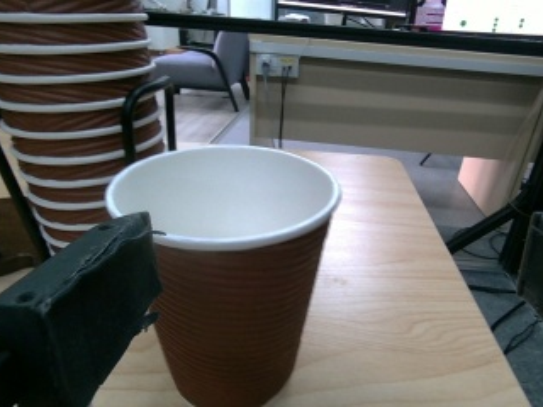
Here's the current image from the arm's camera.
Q1. the spot at <465, 390> further than 1 foot from cam
A1. nope

Q2. depth from camera for the spot at <475, 89>
(Unit: feet)
A2. approx. 4.6 feet

Q3. How much more distant than the spot at <95, 167> is the spot at <302, 66>, in feet?
A3. approx. 4.1 feet

